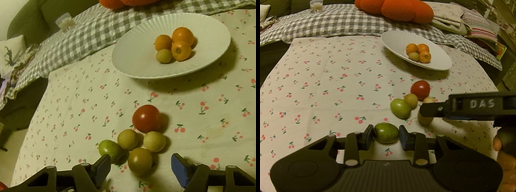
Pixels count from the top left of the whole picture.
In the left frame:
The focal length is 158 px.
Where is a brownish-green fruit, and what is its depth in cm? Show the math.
Location: (140, 161)
Opposite edges: (128, 157), (152, 166)
Size in the image = √((152 − 128)² + (166 − 157)²) = 26 px
Real size ≈ 2.9 cm
Depth = focal length × real size ÷ size in the image = 158 × 2.9 ÷ 26 = 17.6 cm
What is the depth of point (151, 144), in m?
0.18
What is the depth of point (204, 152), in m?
0.17
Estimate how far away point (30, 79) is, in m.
0.54
